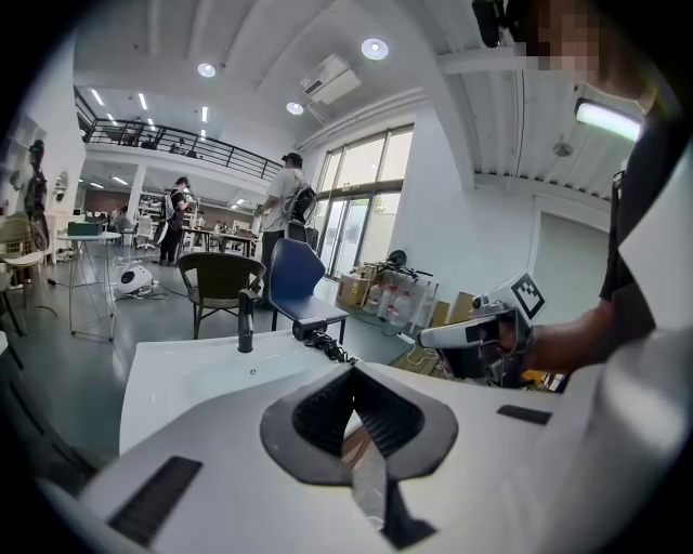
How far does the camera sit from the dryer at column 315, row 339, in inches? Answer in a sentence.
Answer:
The dryer at column 315, row 339 lies at roughly 20.3 inches from the camera.
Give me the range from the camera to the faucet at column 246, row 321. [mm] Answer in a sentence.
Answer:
Relative to the camera, the faucet at column 246, row 321 sits at a depth of 347 millimeters.
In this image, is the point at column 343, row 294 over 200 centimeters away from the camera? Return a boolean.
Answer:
True
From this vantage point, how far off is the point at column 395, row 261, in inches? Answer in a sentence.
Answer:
In camera coordinates, the point at column 395, row 261 has a depth of 110.1 inches.
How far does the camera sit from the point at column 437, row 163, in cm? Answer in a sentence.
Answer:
In camera coordinates, the point at column 437, row 163 has a depth of 242.2 centimeters.
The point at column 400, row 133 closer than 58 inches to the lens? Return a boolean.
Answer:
False
